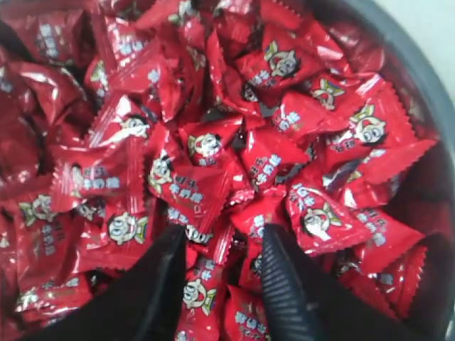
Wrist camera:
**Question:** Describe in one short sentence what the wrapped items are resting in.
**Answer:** The wrapped items are piled in a dark container with a curved rim.

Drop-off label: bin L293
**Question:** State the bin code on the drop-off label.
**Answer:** L293

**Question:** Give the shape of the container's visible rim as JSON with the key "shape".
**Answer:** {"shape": "curved"}

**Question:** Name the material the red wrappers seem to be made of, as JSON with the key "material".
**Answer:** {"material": "plastic"}

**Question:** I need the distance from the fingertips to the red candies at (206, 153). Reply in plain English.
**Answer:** Distance from the claw tips to the red candies at (206, 153) is estimated at 0.042m.

